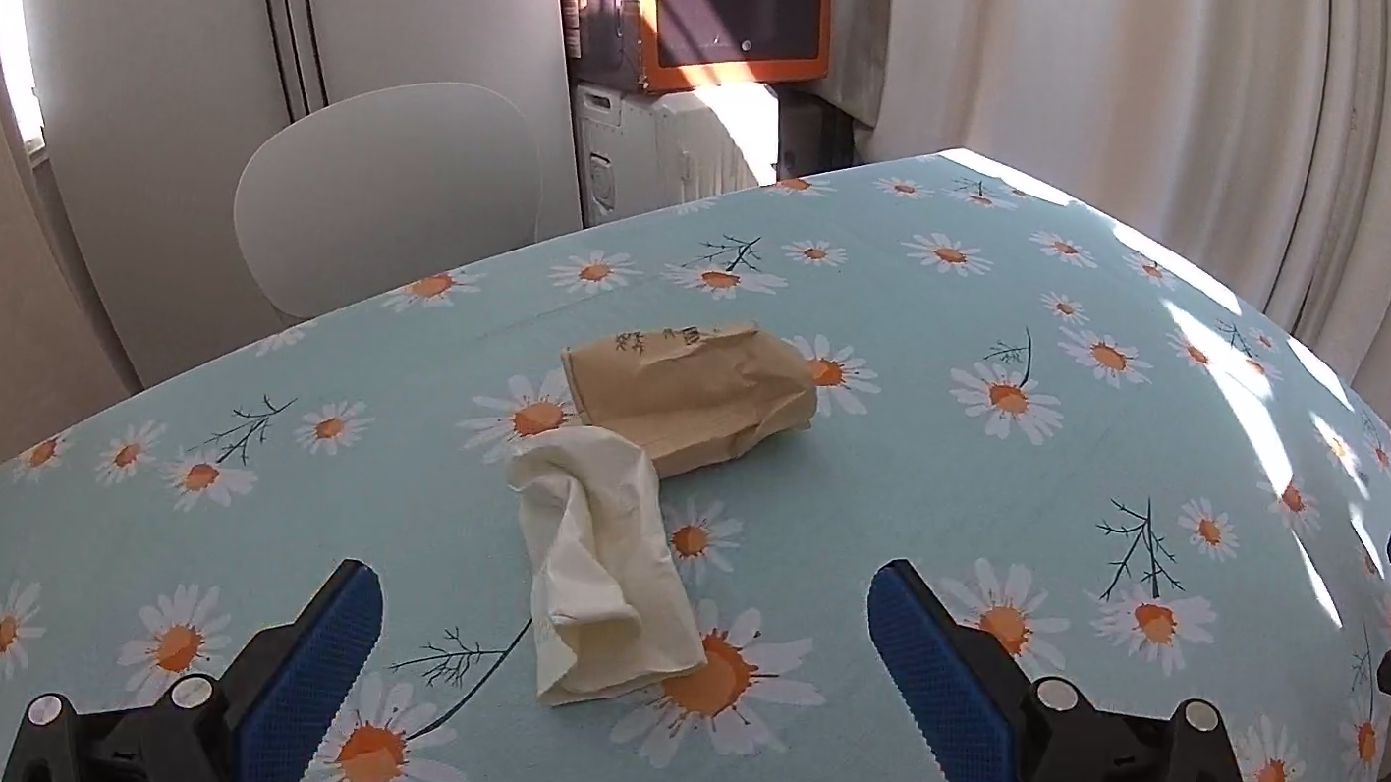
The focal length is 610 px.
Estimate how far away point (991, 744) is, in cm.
6.1
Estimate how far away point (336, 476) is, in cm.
24.3
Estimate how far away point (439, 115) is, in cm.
67.6
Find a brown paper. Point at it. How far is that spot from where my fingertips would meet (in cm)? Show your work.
Where the fingertips would meet: at (620, 554), depth: about 13.1 cm
Brown paper: at (697, 398), depth: about 21.7 cm
Ahead = object depth - fingertip depth = 21.7 - 13.1 = 8.6 cm
Right of the fingertips: about 2.8 cm
Down from the fingertips: about -3.4 cm
Total distance = sqrt(ahead^2 + right^2 + down^2) = sqrt(8.6^2 + 2.8^2 + (-3.4)^2) = 9.7 cm
